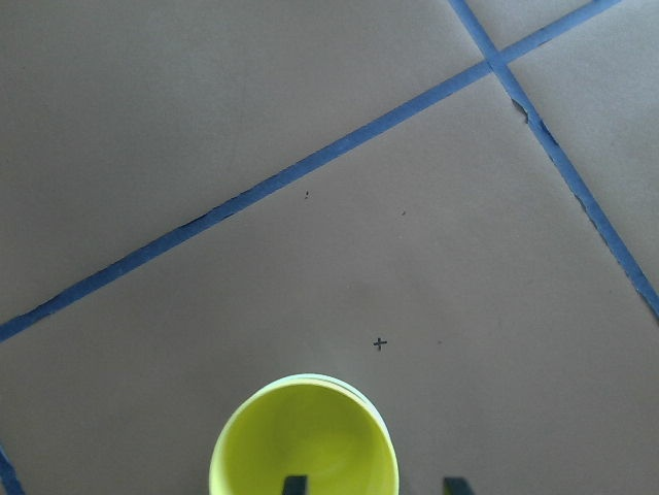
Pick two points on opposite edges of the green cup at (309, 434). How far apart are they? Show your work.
Actual span: about 7.4 cm
Opposite edges: (220, 434), (388, 434)
Span in pixels = 388 - 220 = 168 px
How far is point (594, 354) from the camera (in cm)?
29.8
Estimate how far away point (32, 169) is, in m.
0.312
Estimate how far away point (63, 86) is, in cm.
32.1
